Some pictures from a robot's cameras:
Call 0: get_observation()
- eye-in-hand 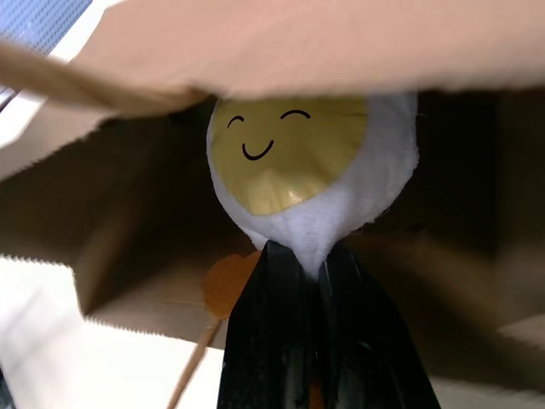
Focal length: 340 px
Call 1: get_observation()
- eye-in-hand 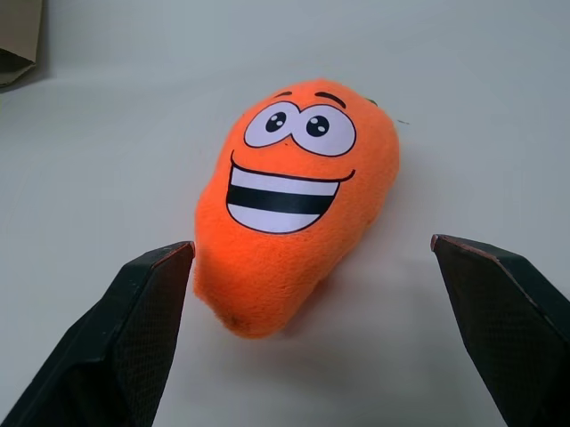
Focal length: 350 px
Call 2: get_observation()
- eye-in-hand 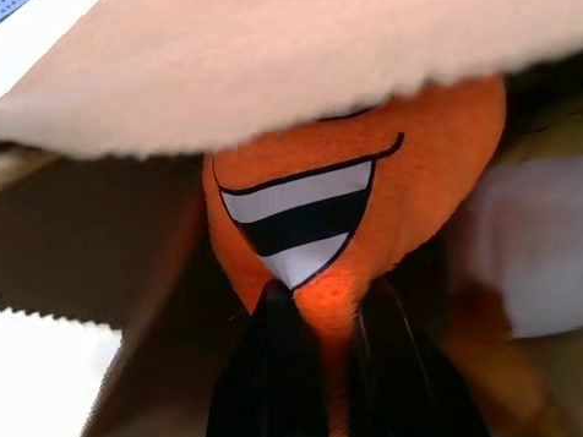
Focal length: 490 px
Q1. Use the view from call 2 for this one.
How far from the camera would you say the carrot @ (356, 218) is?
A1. It's roughly 78mm from the lens.

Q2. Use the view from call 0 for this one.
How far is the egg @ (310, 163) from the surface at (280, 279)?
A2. Just about 28mm.

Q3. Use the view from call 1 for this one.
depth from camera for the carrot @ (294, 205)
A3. 104mm from the camera.

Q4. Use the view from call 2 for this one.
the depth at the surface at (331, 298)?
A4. Approximately 77mm.

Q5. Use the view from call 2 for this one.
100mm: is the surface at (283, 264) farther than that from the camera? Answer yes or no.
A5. no

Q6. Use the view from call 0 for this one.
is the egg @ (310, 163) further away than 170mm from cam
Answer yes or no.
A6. no

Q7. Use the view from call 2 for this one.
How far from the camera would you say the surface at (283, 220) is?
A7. Maybe 78mm.

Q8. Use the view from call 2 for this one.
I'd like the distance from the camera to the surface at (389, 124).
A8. Roughly 78mm from the viewpoint.

